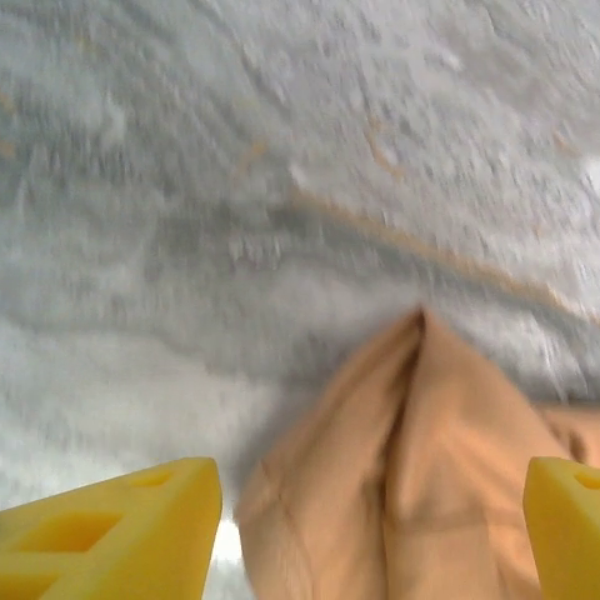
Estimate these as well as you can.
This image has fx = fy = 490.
* **measured fingertip distance to the inside-out orange-tan soft fabric t-shirt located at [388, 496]:** 2.7 cm
